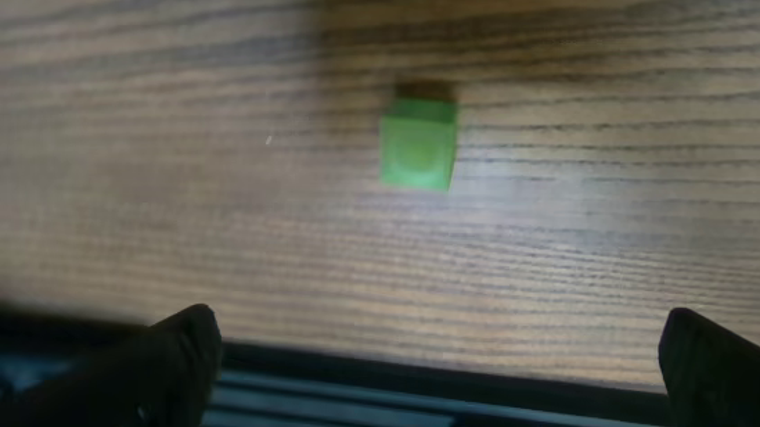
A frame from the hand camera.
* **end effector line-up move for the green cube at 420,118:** 0.9 cm to the left, then 2.1 cm up
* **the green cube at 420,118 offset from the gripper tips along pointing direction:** 7.7 cm
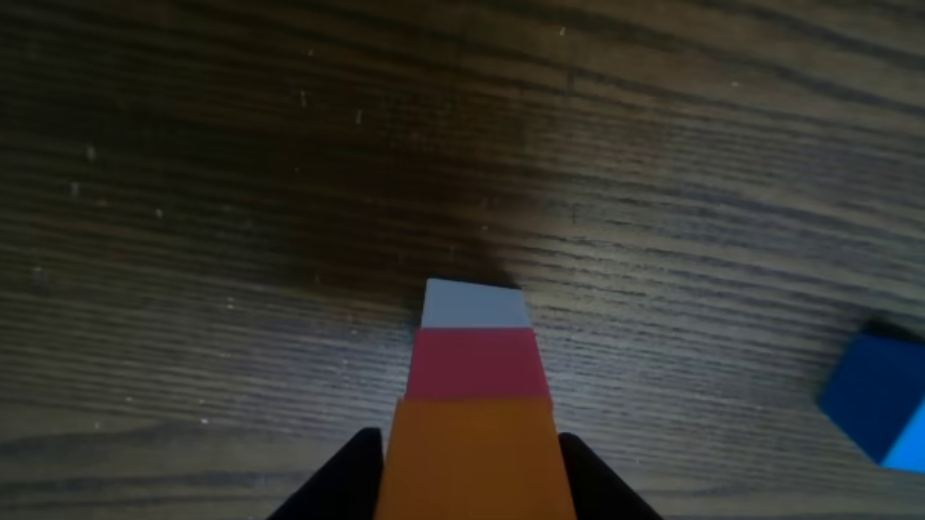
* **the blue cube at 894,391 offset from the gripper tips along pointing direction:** 3.5 cm
